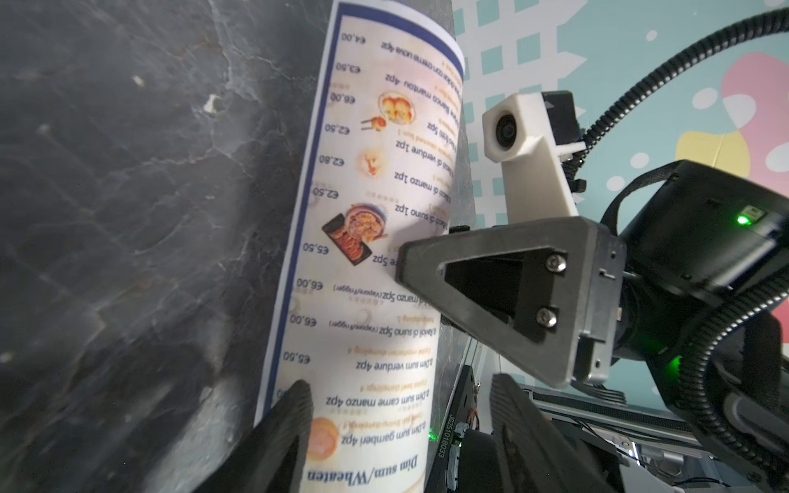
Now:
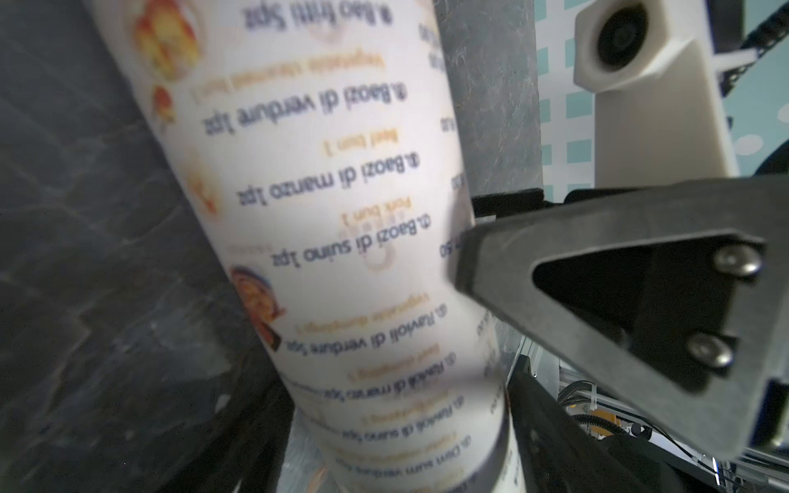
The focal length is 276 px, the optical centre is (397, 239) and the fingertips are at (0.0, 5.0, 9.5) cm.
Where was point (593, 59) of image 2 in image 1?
[494, 142]
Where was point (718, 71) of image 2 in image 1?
[562, 154]
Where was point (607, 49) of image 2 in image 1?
[501, 137]
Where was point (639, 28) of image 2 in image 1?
[514, 127]
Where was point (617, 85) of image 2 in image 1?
[508, 159]
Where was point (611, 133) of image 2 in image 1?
[510, 187]
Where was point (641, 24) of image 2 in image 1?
[514, 125]
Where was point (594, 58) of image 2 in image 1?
[494, 142]
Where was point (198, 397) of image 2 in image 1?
[186, 387]
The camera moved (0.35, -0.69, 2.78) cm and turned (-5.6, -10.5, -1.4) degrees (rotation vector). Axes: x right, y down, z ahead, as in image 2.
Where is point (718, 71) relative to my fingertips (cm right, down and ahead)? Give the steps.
Match in image 1: (562, 154)
Lens distortion: small, but non-square pixels can throw off triangulation
Depth ≈ 10.4 cm
Right of the camera ≈ 12.1 cm
Down from the camera ≈ -5.9 cm
From the fingertips = (right, down, depth) - fingertips = (12.1, -5.9, 10.4) - (0.0, 5.0, 9.5) = (12.1, -10.9, 0.9) cm
Between the fingers? no
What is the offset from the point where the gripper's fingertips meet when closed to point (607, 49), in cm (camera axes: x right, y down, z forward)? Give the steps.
Match in image 1: (501, 137)
Lens distortion: small, but non-square pixels can throw off triangulation
Depth ≈ 11.6 cm
Right of the camera ≈ 8.8 cm
Down from the camera ≈ -7.5 cm
From the fingertips = (right, down, depth) - fingertips = (8.8, -7.5, 11.6) - (0.0, 5.0, 9.5) = (8.8, -12.5, 2.1) cm
Between the fingers? no
